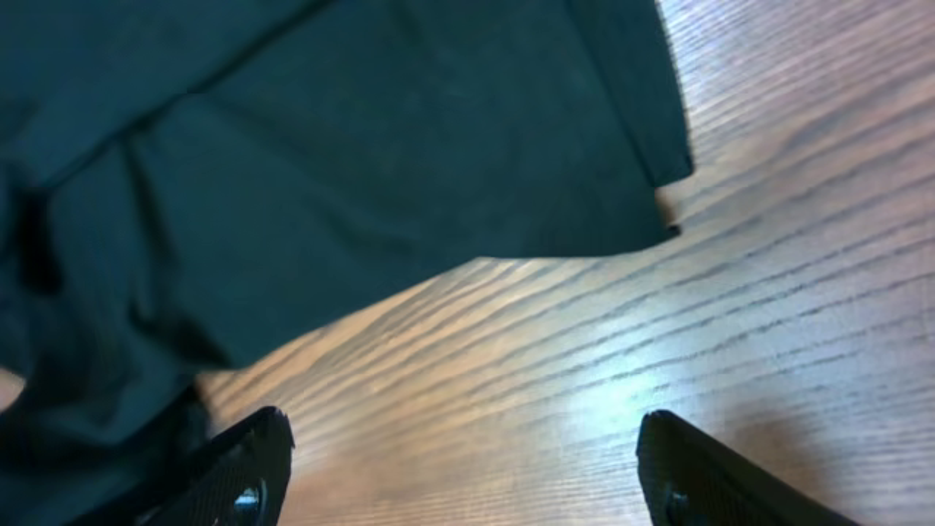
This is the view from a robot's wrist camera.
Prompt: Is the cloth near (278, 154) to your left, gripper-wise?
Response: yes

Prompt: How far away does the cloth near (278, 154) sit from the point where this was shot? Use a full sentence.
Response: Seen from the camera, the cloth near (278, 154) lies at a depth of 23.9 cm.

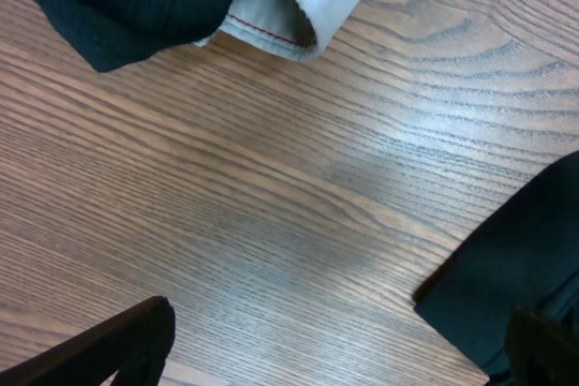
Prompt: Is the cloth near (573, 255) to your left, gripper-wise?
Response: no

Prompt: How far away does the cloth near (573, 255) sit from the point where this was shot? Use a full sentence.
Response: Seen from the camera, the cloth near (573, 255) lies at a depth of 22.7 cm.

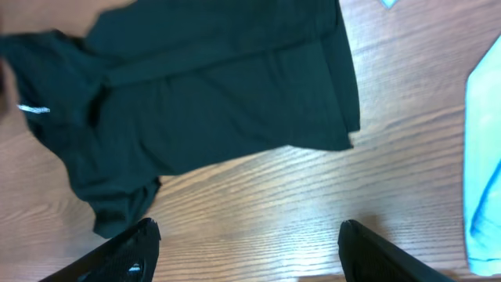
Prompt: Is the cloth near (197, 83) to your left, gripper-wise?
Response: yes

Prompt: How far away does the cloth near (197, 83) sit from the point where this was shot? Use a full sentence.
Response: Seen from the camera, the cloth near (197, 83) lies at a depth of 37.6 cm.

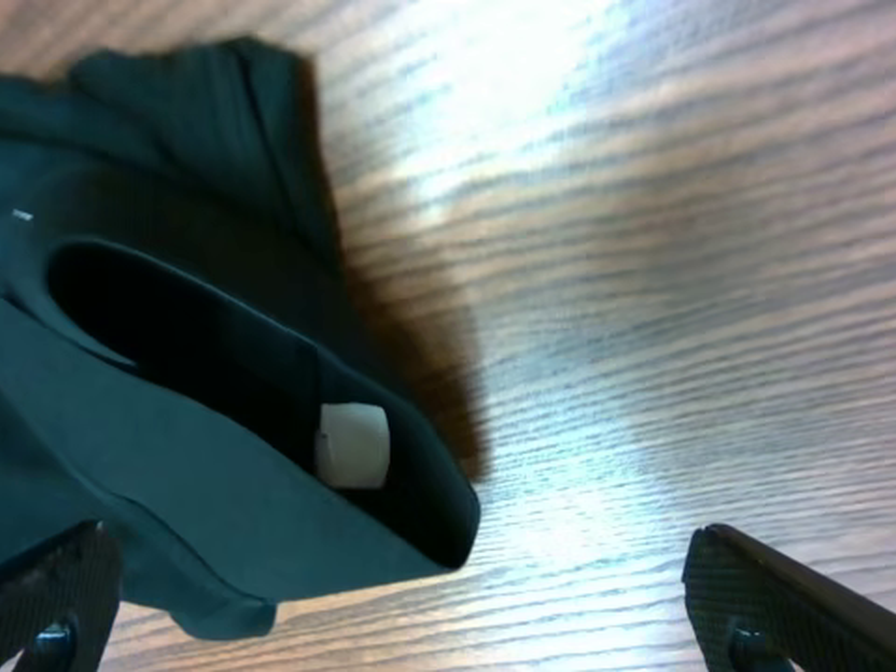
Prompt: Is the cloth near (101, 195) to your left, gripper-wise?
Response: yes

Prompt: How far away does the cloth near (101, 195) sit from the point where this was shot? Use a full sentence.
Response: Seen from the camera, the cloth near (101, 195) lies at a depth of 18.4 cm.

